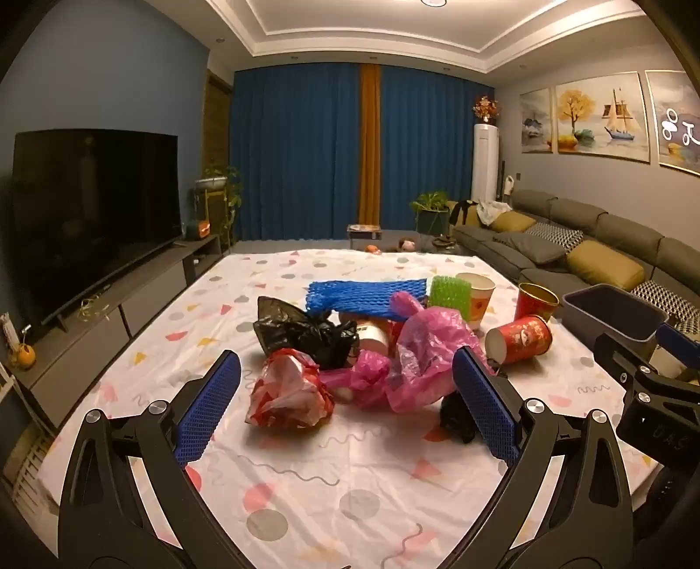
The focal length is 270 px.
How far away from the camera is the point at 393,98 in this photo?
2.811 metres

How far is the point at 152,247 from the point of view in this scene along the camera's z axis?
4.768ft

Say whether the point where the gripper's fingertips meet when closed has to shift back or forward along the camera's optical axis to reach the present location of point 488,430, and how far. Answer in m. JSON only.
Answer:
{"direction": "back", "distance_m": 0.061}

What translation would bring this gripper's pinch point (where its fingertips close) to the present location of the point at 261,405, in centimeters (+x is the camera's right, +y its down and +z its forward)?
(-7.6, 8.0, 8.2)

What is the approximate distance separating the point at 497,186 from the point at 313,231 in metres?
2.583

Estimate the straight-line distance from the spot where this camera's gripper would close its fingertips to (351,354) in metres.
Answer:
0.152

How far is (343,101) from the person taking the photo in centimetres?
280.6

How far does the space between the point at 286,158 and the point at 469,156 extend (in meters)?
2.435

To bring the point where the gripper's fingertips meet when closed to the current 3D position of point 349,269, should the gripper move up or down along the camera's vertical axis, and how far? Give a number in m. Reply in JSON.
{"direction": "up", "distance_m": 0.056}

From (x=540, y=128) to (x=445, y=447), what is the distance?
332.9 cm

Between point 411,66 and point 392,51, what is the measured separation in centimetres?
45.8

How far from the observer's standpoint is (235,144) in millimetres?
2901

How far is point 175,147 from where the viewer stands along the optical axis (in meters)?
1.518

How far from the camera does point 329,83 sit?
2710 mm

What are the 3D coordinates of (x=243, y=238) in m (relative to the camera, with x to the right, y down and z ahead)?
(-1.383, -0.543, 3.361)

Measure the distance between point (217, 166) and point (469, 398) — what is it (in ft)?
8.636

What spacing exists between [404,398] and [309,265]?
0.497 meters

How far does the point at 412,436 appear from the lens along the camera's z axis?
22.3cm

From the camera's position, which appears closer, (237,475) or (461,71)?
(237,475)

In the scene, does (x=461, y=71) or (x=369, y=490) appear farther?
(x=461, y=71)

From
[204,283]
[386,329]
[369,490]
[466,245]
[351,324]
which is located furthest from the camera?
[466,245]

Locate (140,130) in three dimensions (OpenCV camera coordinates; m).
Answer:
(-1.422, -1.024, 1.196)

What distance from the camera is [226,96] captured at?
2.582 metres

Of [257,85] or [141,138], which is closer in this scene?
[141,138]

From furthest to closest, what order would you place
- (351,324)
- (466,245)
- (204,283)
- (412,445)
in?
(466,245) → (204,283) → (351,324) → (412,445)

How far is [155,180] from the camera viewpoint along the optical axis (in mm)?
1381

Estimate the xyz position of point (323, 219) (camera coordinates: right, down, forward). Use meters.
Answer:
(-0.301, -0.753, 3.346)
